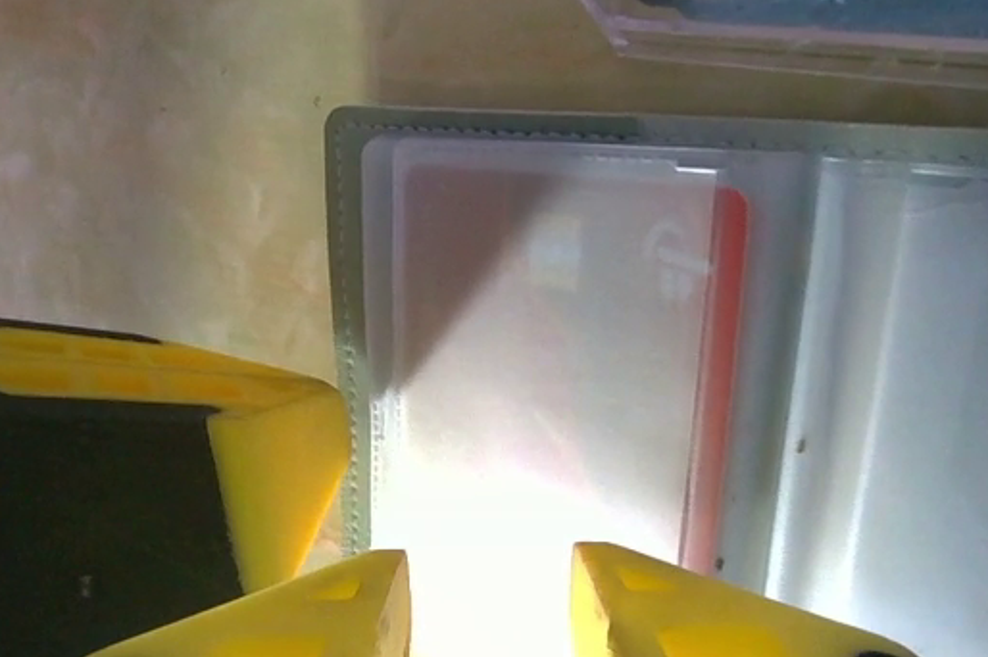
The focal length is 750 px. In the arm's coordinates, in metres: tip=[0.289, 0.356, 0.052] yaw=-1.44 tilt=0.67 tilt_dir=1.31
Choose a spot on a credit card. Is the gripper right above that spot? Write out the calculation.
Credit card: at (548, 346)
Going straight down, the gripper lands at: (606, 488)
Gap right in the image ≈ -0.010 m
Gap up in the image ≈ 0.022 m
Image right, in the arm's axes = (cos(yaw), sin(yaw)) = (cos(-1.44), sin(-1.44)) = (0.130, -0.991)
Image up, in the arm's axes = (-sin(yaw), cos(yaw)) = (0.991, 0.130)
Move = gap right · image right + gap up · image up = -0.010 · (0.130, -0.991) + 0.022 · (0.991, 0.130) = (0.021, 0.013) m
Target = tip + move = (0.289, 0.356) + (0.021, 0.013) = (0.310, 0.369) m
Length of the move = √(0.021² + 0.013²) = 0.025 m
Lined up (within 0.02 m)? 0.025 ≥ 0.02, so no
